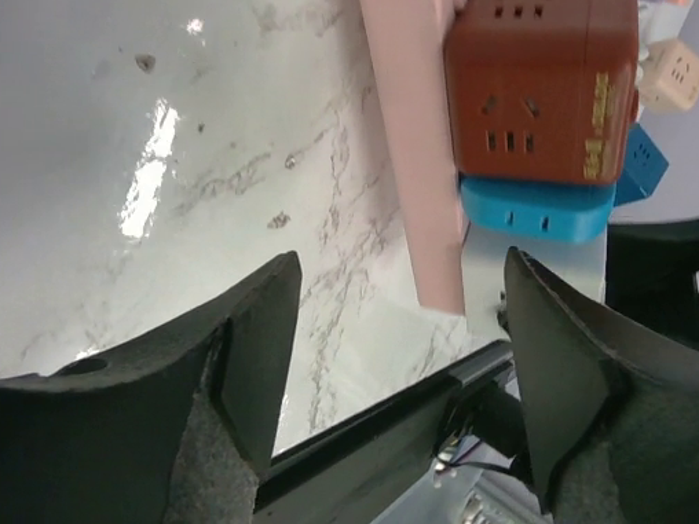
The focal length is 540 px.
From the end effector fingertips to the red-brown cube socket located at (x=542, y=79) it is 7.0 cm.
